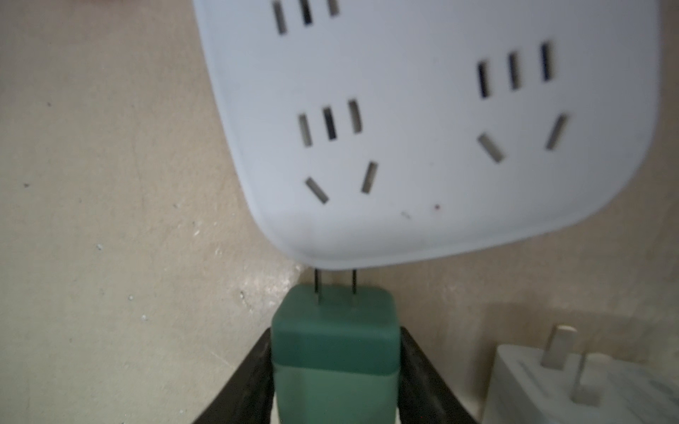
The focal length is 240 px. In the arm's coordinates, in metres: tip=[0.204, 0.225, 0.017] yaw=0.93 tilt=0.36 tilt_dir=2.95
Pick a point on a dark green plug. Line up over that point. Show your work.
Dark green plug: pixel (335, 351)
Going straight down, the gripper lands at: (333, 345)
Error right in the picture: about 0.003 m
Error up in the picture: about 0.012 m (as if seen from straight overhead; perspective puts the point's pixel below the landing spot)
Picture right, in the arm's axes = (cos(yaw), sin(yaw)) = (cos(0.93), sin(0.93)) = (0.598, 0.802)
Picture up, in the arm's axes = (-sin(yaw), cos(yaw)) = (-0.802, 0.598)
Move = error right * picture right + error up * picture up = 0.003 * (0.598, 0.802) + 0.012 * (-0.802, 0.598) = (-0.008, 0.010) m
Goal = tip + move = (0.204, 0.225) + (-0.008, 0.010) = (0.196, 0.235) m
Length of the move = sqrt((-0.008)^2 + 0.010^2) = 0.013 m
Lined up before moving (within 0.02 m)? 0.013 < 0.02, so yes
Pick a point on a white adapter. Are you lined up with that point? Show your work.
White adapter: pixel (551, 386)
Going straight down, the gripper lands at: (333, 345)
Error right in the picture: about 0.071 m
Error up in the picture: about 0.000 m
Picture right, in the arm's axes = (cos(yaw), sin(yaw)) = (cos(0.93), sin(0.93)) = (0.598, 0.802)
Picture up, in the arm's axes = (-sin(yaw), cos(yaw)) = (-0.802, 0.598)
Move = error right * picture right + error up * picture up = 0.071 * (0.598, 0.802) + 0.000 * (-0.802, 0.598) = (0.042, 0.057) m
Goal = tip + move = (0.204, 0.225) + (0.042, 0.057) = (0.246, 0.282) m
Length of the move = sqrt(0.042^2 + 0.057^2) = 0.071 m
Lined up (within 0.02 m)? 0.071 >= 0.02, so no
